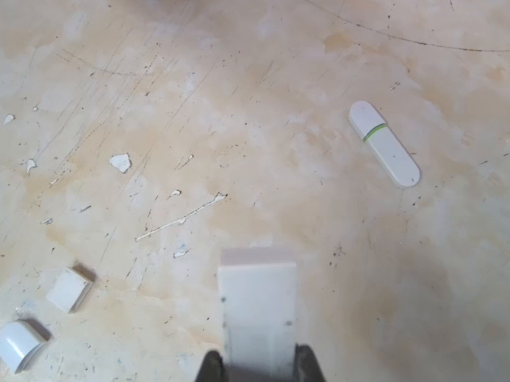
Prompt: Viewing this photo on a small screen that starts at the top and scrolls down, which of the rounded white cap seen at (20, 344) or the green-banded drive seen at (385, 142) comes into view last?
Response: the rounded white cap

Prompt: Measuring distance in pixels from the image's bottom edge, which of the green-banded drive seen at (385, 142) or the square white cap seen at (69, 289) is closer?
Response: the square white cap

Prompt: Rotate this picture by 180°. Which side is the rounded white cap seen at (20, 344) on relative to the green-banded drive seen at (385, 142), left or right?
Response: right

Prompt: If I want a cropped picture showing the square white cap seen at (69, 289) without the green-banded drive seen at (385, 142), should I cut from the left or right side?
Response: right

